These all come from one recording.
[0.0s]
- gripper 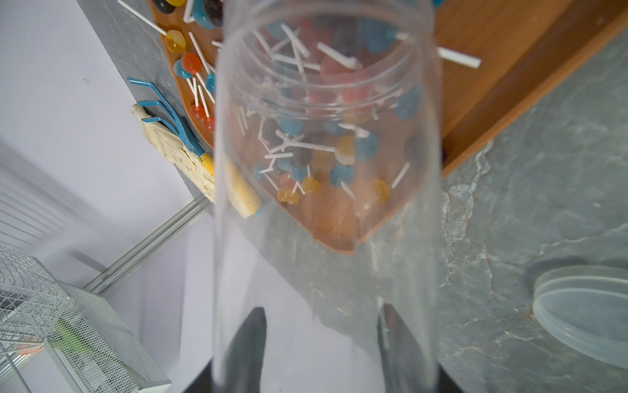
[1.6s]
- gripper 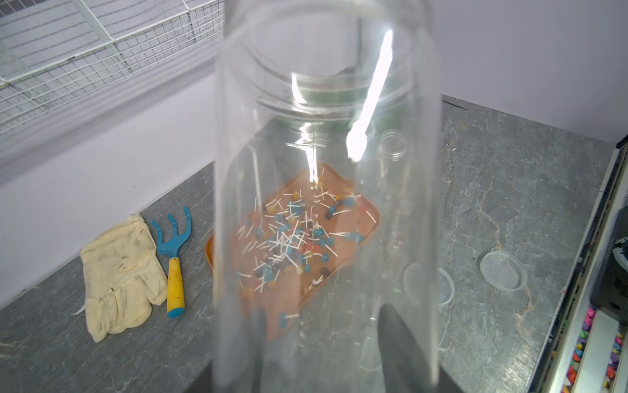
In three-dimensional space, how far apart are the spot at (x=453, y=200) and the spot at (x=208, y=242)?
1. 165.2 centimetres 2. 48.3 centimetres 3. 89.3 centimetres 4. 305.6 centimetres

2

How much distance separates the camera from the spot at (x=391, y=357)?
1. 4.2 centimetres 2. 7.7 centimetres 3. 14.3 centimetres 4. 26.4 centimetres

2

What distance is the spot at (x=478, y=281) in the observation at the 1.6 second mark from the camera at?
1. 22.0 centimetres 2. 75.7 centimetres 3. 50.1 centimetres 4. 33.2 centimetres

4

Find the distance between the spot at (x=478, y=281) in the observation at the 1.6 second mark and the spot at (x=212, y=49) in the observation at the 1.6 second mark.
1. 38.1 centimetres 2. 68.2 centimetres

2

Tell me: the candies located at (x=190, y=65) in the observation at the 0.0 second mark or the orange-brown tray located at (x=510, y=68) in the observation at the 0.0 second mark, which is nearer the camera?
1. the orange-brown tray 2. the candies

1

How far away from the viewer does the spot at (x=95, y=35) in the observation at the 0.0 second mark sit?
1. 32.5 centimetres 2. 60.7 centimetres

1

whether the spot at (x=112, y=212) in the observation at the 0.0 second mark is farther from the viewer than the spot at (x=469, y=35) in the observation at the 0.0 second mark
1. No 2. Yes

2

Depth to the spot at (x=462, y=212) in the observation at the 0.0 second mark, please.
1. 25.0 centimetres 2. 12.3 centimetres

2

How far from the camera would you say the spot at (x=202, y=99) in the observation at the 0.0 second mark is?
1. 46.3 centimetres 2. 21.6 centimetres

2

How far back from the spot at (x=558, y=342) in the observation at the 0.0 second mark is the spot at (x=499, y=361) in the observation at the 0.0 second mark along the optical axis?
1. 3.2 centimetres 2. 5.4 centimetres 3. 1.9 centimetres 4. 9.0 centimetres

2

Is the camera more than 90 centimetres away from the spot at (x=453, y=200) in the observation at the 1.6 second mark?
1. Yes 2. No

2

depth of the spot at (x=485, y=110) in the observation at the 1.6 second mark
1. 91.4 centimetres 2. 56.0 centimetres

2

